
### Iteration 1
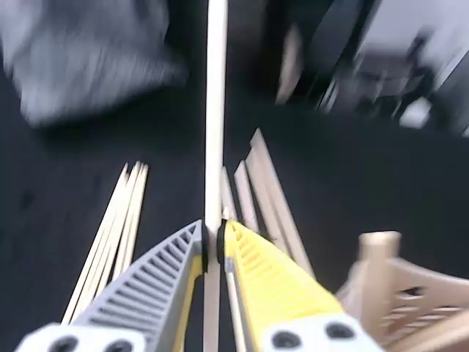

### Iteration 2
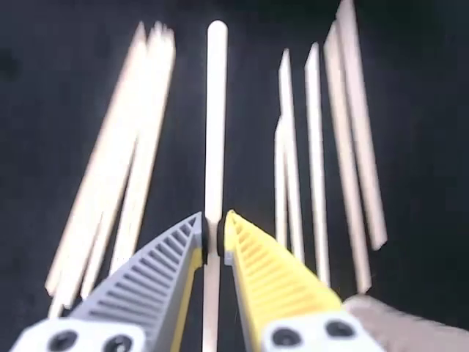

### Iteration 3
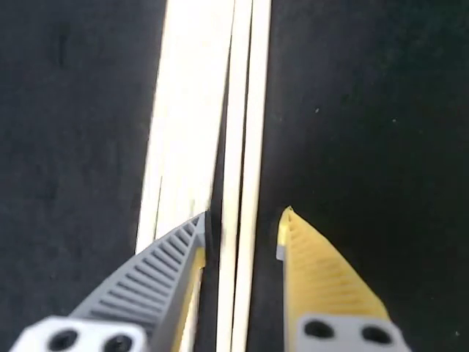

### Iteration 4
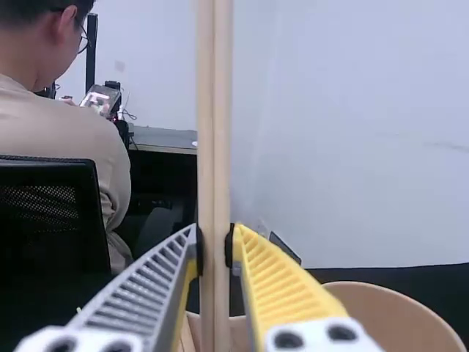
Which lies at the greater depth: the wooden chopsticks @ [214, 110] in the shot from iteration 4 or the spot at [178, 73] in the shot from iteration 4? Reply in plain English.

Comparing the wooden chopsticks @ [214, 110] in the shot from iteration 4 with the spot at [178, 73] in the shot from iteration 4, the object at greater depth is the spot at [178, 73] in the shot from iteration 4.

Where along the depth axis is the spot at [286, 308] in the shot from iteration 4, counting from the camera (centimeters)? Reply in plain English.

The range from the camera to the spot at [286, 308] in the shot from iteration 4 is 8.3 cm.

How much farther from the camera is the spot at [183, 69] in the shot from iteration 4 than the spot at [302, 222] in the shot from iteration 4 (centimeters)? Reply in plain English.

The spot at [183, 69] in the shot from iteration 4 is more remote from the camera than the spot at [302, 222] in the shot from iteration 4 by 66.8 cm.

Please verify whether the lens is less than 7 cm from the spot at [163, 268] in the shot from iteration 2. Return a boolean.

false

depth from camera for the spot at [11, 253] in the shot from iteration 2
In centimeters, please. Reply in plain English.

Seen from the camera, the spot at [11, 253] in the shot from iteration 2 lies at a depth of 22.7 cm.

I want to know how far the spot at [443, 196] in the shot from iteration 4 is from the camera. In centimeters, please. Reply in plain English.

Measured from the camera, the spot at [443, 196] in the shot from iteration 4 is 73.1 cm away.

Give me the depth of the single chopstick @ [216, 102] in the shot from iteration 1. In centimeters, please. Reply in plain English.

Relative to the camera, the single chopstick @ [216, 102] in the shot from iteration 1 sits at a depth of 12.3 cm.

